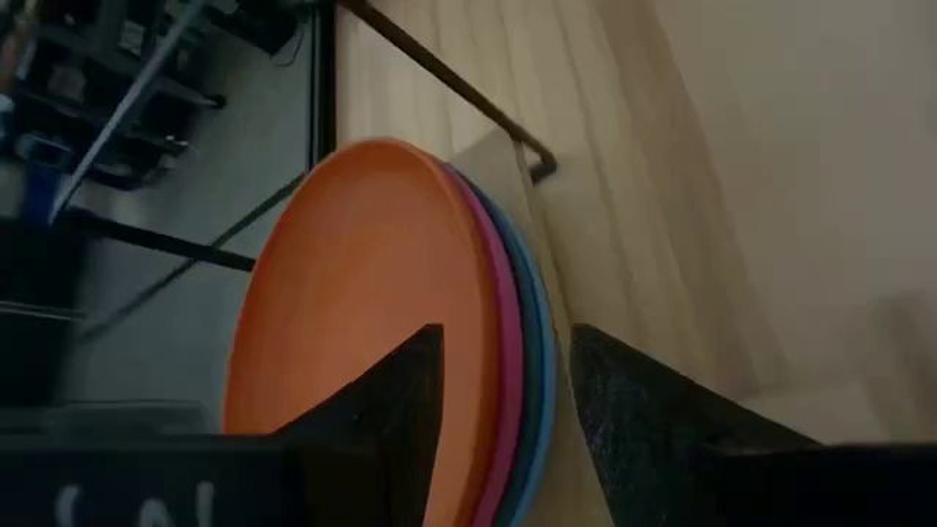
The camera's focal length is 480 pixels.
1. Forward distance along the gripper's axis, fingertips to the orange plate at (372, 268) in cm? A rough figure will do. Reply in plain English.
The along-axis distance from the fingertips to the orange plate at (372, 268) works out to 12 cm.
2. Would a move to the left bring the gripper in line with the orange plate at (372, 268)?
yes
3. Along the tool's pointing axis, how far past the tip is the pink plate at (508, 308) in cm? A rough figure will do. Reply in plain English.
Looking down the gripper's axis, the fingertips are behind the pink plate at (508, 308) by 4 cm.
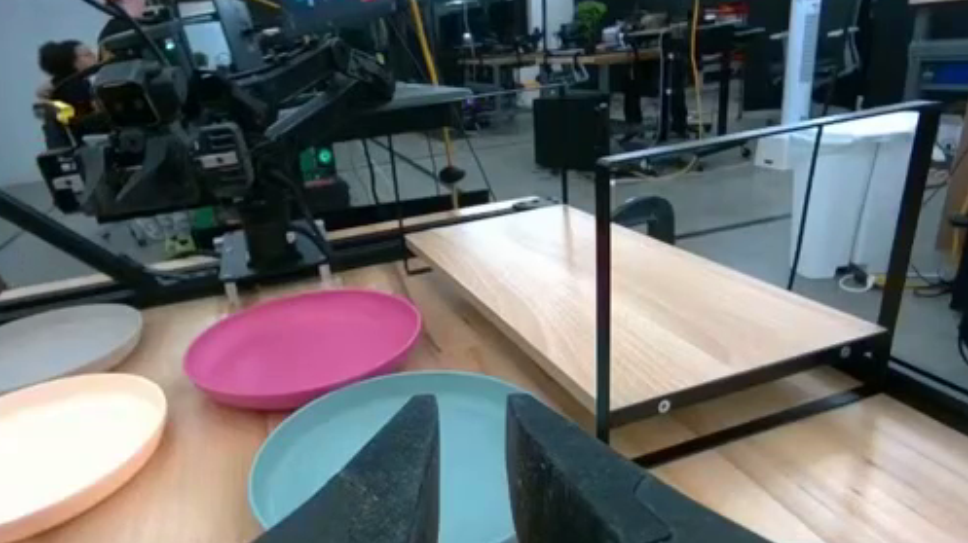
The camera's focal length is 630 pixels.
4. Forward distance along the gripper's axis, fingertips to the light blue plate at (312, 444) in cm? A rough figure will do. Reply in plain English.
The along-axis distance from the fingertips to the light blue plate at (312, 444) works out to 27 cm.
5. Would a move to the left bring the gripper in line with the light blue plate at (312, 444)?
yes
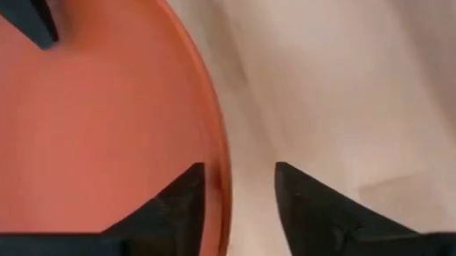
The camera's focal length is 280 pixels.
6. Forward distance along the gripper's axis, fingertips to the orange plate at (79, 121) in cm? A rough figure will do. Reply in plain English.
The along-axis distance from the fingertips to the orange plate at (79, 121) works out to 5 cm.
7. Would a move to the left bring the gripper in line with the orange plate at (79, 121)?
yes
